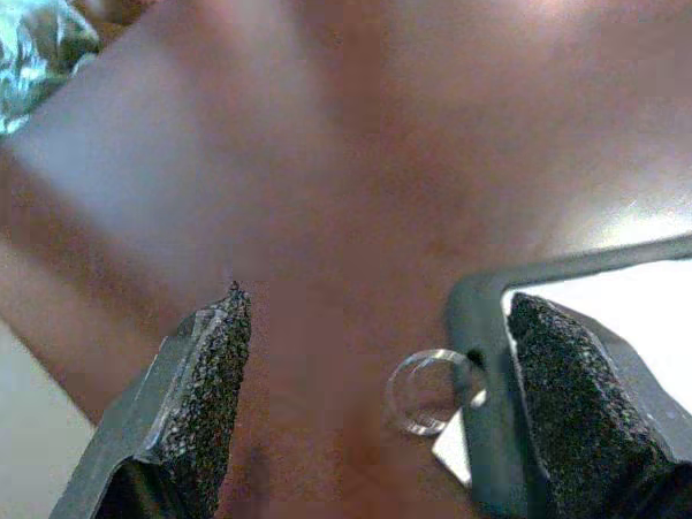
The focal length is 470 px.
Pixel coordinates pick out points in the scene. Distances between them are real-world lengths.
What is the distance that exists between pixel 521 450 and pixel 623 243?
65mm

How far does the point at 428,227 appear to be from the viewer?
157 mm

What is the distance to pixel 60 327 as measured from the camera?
18.9 cm

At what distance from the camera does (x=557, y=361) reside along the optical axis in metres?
0.087

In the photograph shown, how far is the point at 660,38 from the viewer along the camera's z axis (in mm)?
169

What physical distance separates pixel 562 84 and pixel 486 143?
0.038 m

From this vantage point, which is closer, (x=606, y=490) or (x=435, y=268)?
(x=606, y=490)

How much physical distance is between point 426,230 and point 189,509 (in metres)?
0.110

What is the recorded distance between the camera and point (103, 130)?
29.3 centimetres

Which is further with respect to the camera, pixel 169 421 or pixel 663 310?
pixel 663 310

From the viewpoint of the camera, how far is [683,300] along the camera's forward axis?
0.377ft

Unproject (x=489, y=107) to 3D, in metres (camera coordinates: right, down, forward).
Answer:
(0.056, -0.059, 0.181)

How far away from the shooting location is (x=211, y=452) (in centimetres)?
7.8

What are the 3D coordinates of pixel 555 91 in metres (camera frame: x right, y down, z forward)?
(0.078, -0.063, 0.174)

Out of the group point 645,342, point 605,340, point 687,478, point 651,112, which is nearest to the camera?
point 687,478

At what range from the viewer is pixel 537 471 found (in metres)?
0.105

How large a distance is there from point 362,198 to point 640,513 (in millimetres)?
129

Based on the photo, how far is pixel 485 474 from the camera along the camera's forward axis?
10.6cm

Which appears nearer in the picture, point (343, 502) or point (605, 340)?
point (605, 340)

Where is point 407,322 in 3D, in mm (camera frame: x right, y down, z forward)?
(18, 19, 138)

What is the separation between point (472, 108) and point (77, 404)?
0.184 m

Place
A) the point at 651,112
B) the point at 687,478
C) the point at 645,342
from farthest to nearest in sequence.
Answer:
the point at 651,112 → the point at 645,342 → the point at 687,478

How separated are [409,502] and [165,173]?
0.196 meters
